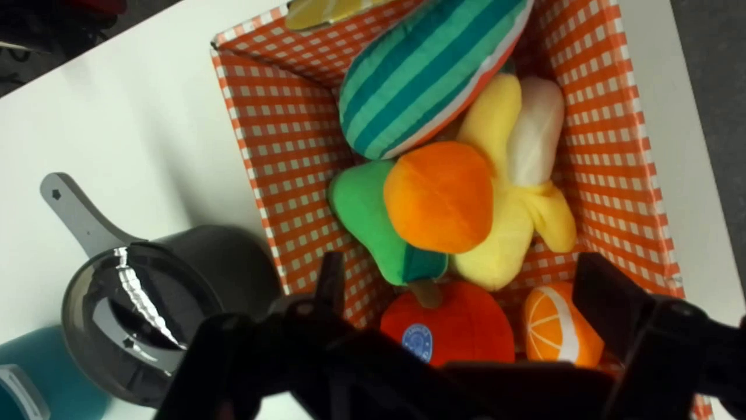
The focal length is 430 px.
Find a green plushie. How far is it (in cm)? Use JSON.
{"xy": [410, 264], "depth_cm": 23.2}
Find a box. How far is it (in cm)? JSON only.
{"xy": [281, 67], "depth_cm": 24.8}
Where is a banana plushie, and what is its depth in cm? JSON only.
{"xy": [511, 127], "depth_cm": 20.8}
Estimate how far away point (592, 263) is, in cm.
14.4
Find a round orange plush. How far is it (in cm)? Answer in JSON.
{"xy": [439, 184], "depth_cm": 19.5}
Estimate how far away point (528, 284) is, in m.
0.29
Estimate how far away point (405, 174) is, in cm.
20.4
